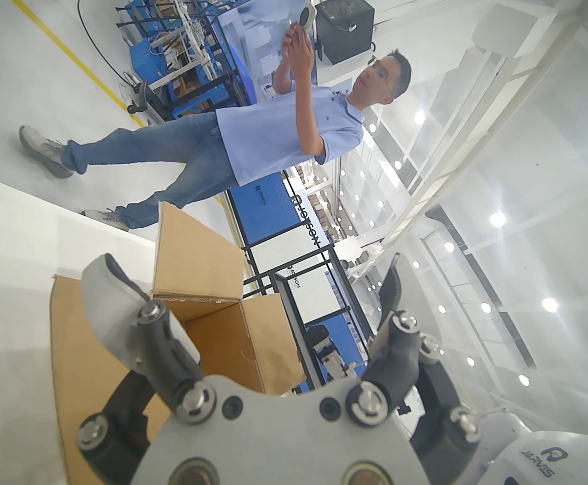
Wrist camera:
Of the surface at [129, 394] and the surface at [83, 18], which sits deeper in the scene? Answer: the surface at [83, 18]
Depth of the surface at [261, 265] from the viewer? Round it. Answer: 11 ft
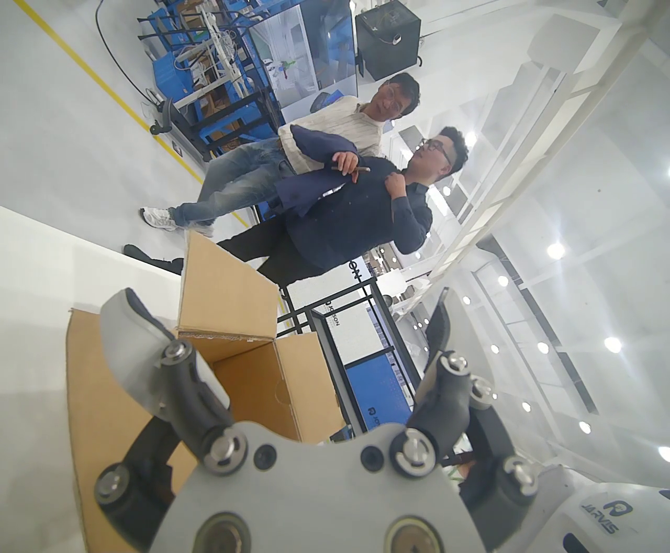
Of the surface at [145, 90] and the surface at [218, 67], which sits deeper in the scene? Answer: the surface at [218, 67]
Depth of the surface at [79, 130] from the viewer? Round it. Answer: 4 ft
